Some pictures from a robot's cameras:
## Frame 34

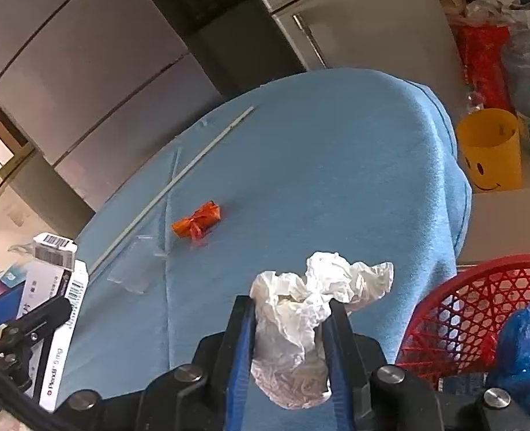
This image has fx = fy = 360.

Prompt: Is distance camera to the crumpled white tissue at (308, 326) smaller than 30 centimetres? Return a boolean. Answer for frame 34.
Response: True

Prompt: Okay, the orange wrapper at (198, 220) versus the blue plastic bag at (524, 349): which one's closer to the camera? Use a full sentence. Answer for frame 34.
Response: Between the blue plastic bag at (524, 349) and the orange wrapper at (198, 220), the nearer to the camera turns out to be the blue plastic bag.

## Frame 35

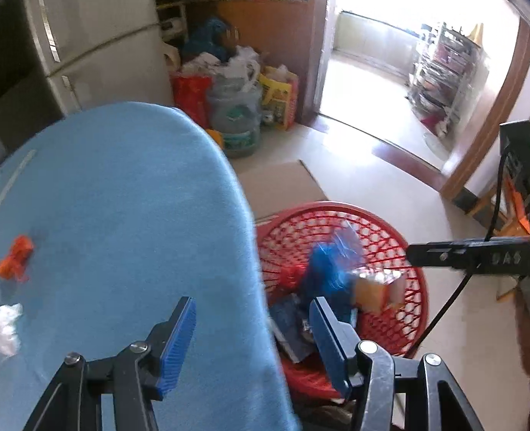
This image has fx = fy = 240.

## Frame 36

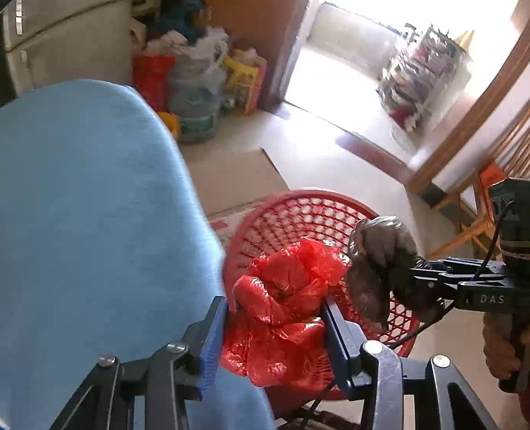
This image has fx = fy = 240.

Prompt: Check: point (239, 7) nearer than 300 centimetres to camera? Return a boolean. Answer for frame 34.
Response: True

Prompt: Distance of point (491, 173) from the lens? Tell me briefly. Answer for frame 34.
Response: Point (491, 173) has a depth from the camera of 82.9 centimetres.

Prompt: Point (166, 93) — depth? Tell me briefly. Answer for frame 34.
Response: The z-distance from the camera to point (166, 93) is 93.2 centimetres.

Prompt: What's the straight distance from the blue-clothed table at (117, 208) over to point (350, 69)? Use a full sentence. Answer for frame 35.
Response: The vector from the blue-clothed table at (117, 208) to point (350, 69) has a length of 300.2 centimetres.

